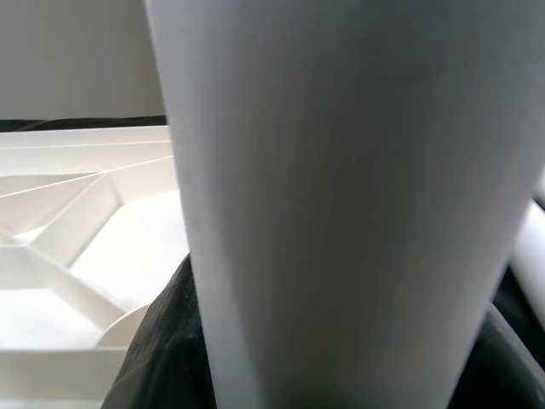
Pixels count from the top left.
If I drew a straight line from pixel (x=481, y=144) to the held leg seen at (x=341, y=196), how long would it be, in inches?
0.8 in
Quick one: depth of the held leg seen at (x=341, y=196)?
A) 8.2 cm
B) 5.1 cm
B) 5.1 cm
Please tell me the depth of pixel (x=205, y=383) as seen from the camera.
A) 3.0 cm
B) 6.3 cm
B) 6.3 cm
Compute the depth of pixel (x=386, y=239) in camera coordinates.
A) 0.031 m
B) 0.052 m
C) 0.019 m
B) 0.052 m
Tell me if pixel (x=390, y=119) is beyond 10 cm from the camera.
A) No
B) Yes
A) No
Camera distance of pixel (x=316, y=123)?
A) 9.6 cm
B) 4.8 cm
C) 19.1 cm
B) 4.8 cm
